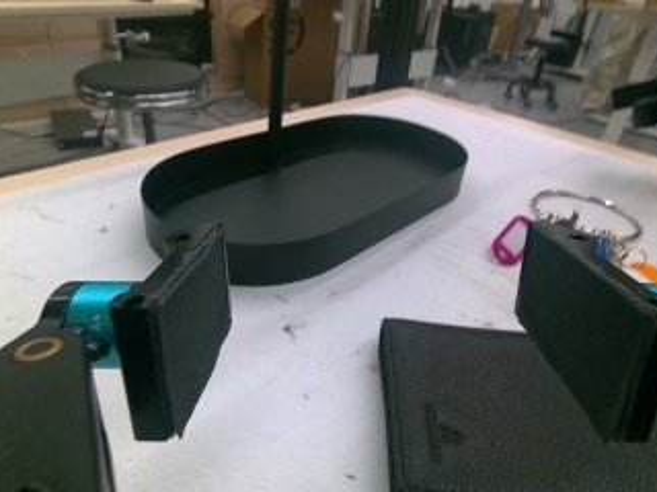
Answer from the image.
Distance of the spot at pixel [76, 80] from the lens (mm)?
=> It's roughly 1033 millimeters from the lens.
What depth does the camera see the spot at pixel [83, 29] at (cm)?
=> Around 165.9 centimeters.
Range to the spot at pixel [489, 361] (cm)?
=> It's roughly 22.0 centimeters from the lens.
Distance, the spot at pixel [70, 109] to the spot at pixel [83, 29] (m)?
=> Straight line: 0.549 meters.
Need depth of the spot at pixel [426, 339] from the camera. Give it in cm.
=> 23.0 centimeters, roughly.
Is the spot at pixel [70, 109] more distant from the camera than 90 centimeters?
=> Yep
